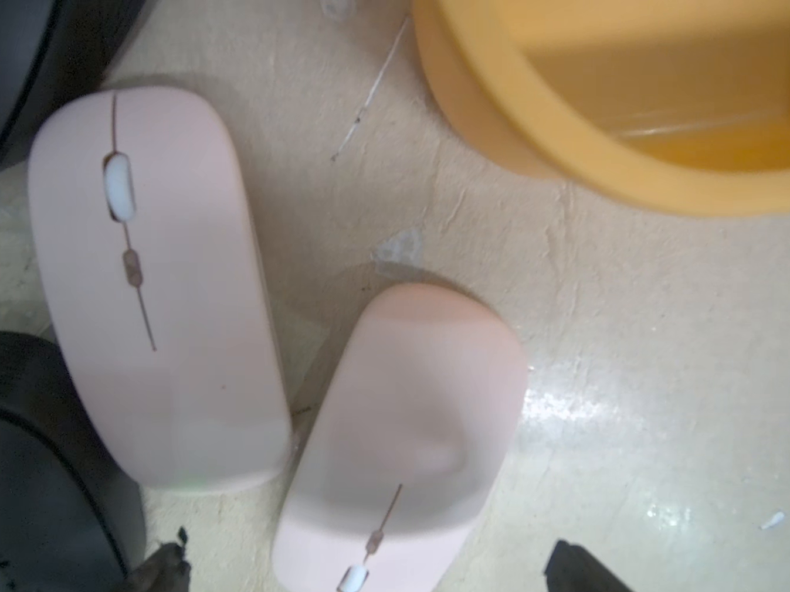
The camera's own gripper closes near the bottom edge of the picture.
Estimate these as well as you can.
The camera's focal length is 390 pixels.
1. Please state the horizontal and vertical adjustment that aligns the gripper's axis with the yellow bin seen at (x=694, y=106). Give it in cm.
right: 8.7, up: 9.3
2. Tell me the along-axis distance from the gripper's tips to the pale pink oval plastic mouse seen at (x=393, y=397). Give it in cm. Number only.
3.6
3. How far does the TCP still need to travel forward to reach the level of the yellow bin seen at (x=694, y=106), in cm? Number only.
6.1
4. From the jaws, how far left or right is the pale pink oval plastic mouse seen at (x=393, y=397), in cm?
right: 0.4
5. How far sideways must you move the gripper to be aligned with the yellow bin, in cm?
right: 8.7
